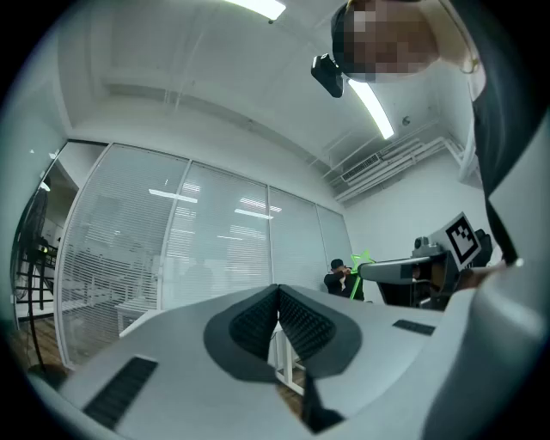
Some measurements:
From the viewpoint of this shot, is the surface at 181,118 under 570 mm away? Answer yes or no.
No

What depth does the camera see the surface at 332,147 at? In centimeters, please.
About 236 cm

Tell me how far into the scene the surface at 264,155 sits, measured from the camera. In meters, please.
About 2.09 m

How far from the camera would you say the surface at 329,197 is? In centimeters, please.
About 290 cm

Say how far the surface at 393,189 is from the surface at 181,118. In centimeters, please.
About 416 cm

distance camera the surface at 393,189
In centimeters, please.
About 226 cm

